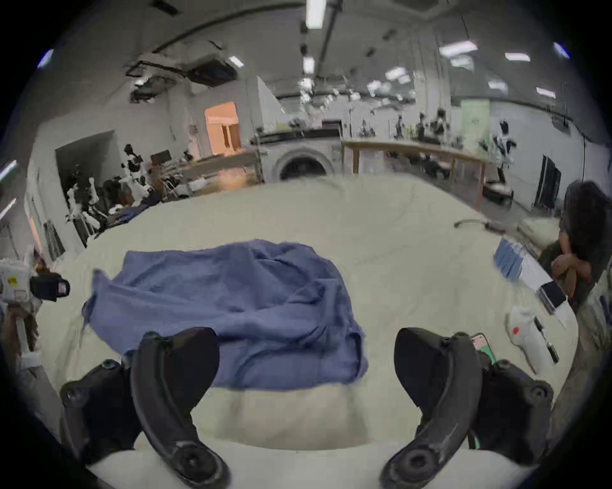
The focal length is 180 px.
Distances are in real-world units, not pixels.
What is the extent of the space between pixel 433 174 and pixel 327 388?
13.968 ft

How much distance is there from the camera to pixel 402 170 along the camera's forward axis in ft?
12.265

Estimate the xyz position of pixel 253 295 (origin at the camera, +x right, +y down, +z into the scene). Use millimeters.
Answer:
(-76, 74, 246)

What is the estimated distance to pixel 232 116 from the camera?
473.8 centimetres

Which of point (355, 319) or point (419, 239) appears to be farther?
point (419, 239)

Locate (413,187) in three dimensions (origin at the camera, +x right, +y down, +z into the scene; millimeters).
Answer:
(478, -256, 693)

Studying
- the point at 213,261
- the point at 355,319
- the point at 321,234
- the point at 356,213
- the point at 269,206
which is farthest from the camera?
the point at 269,206

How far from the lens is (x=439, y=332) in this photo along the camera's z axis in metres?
0.189

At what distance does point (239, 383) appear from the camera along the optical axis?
0.160 meters

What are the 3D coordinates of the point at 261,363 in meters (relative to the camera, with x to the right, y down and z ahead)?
(-0.051, 0.134, 0.172)

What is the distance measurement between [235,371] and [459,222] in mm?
638

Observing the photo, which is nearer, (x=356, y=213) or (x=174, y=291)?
(x=174, y=291)

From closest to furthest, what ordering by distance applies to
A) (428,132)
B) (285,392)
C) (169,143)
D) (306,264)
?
(285,392) → (306,264) → (428,132) → (169,143)

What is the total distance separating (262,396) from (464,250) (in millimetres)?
483

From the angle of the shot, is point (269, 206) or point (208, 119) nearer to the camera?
point (269, 206)

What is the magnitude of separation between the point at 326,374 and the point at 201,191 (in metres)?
1.945

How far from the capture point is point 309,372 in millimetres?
166

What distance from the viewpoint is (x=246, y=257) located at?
0.904ft

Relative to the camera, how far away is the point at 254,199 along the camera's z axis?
69.6cm

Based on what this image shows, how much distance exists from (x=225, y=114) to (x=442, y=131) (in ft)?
20.339

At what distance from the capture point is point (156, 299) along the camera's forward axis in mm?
248

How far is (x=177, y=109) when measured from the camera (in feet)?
11.839

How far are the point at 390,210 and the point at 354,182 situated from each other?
0.316 meters
